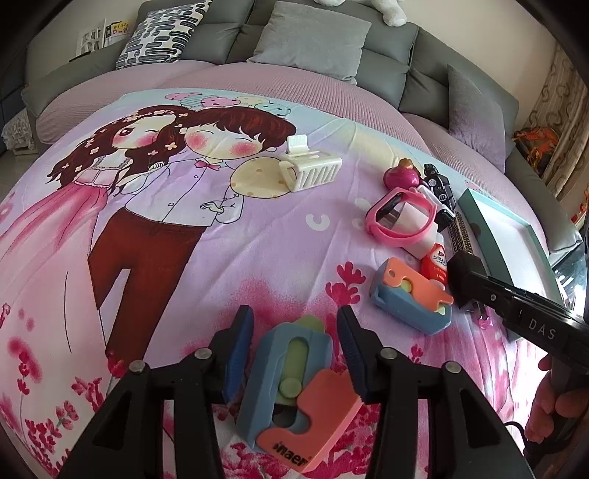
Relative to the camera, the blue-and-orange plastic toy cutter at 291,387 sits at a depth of 9.3 centimeters.
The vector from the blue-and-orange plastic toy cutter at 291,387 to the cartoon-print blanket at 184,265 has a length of 9.7 centimeters.
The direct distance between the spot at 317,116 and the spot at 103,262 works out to 35.3 centimeters.
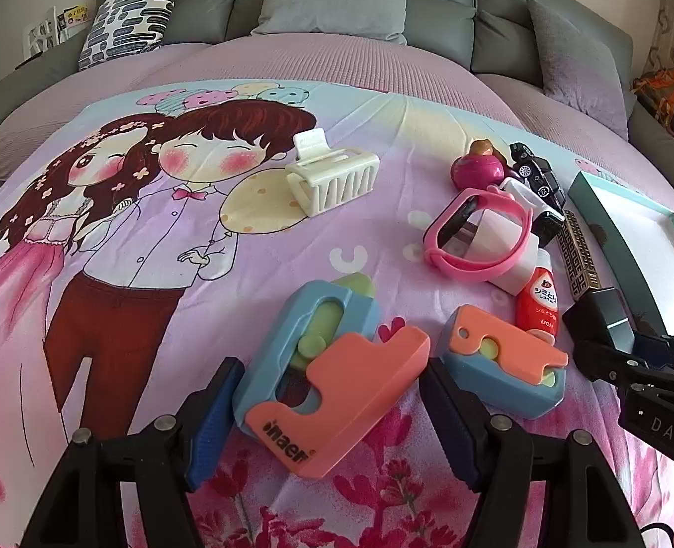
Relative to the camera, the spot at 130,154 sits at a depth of 20.7 centimeters.
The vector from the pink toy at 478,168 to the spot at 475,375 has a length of 14.7 centimeters.
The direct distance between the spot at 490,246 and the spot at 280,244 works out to 11.9 centimeters.
